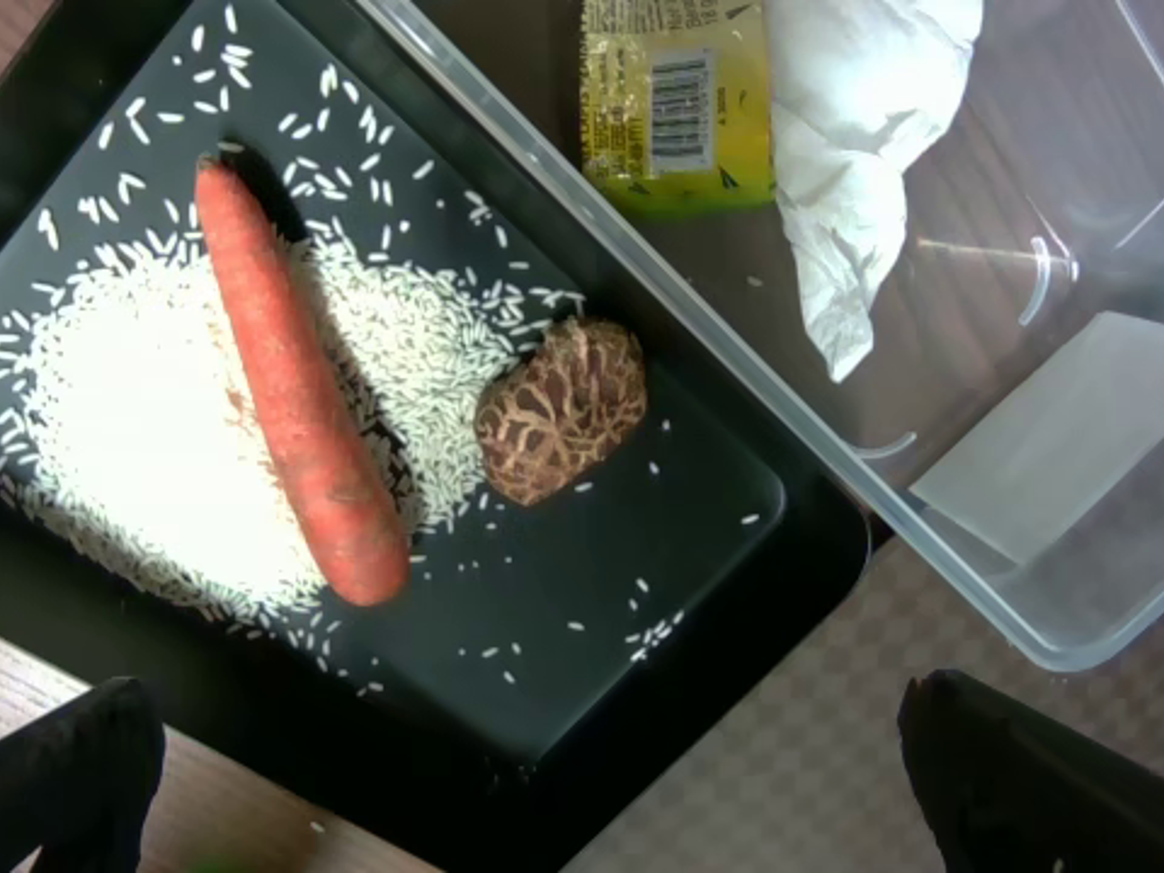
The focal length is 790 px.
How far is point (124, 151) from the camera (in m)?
0.21
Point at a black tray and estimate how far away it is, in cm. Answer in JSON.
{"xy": [483, 767], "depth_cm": 30.9}
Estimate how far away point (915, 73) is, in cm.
21.9
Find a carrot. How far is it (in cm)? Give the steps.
Position in the image: (326, 471)
Opposite edges: (197, 170), (382, 599)
Size in pixels = sqrt((382 - 197)^2 + (599 - 170)^2) = 467 px
Actual size: about 13.2 cm
Depth = focal length * actual size / size in pixels = 790 * 13.2 / 467 = 22.3 cm
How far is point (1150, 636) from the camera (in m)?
0.35
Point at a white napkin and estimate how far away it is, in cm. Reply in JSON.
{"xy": [871, 56], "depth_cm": 21.7}
